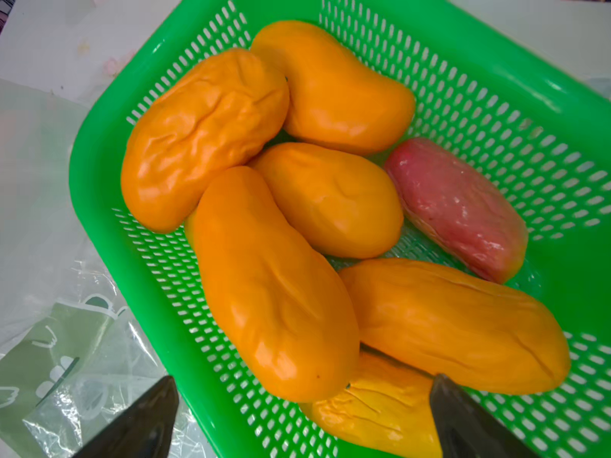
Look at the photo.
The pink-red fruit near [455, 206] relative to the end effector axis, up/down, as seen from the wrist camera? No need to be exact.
26 mm up
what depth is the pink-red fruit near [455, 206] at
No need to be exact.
183 mm
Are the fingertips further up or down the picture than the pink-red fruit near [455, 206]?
down
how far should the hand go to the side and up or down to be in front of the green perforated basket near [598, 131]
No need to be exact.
147 mm right / 76 mm up
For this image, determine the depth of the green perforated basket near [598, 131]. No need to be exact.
129 mm
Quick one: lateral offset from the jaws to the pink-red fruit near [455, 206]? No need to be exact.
107 mm right
